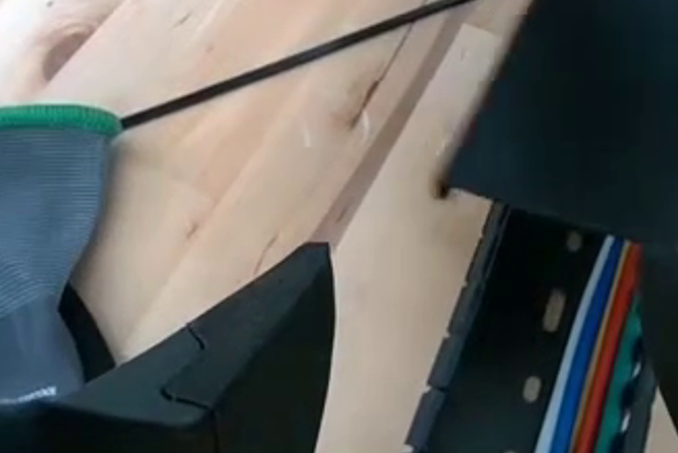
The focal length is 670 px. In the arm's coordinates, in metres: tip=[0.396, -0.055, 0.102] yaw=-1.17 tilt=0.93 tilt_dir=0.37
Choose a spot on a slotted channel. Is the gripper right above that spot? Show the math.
Slotted channel: pixel (480, 435)
Where the gripper would land: (453, 416)
Gap right in the image ~ 0.008 m
Gap up in the image ~ -0.006 m
Image right, in the arm's axes = (cos(yaw), sin(yaw)) = (cos(-1.17), sin(-1.17)) = (0.390, -0.921)
Image up, in the arm's axes = (-sin(yaw), cos(yaw)) = (0.921, 0.390)
Move = gap right * image right + gap up * image up = 0.008 * (0.390, -0.921) + (-0.006) * (0.921, 0.390) = (-0.002, -0.010) m
Goal = tip + move = (0.396, -0.055) + (-0.002, -0.010) = (0.394, -0.065) m
Distance to move = sqrt((-0.002)**2 + (-0.010)**2) = 0.010 m
Lined up (within 0.02 m)? 0.010 < 0.02, so yes
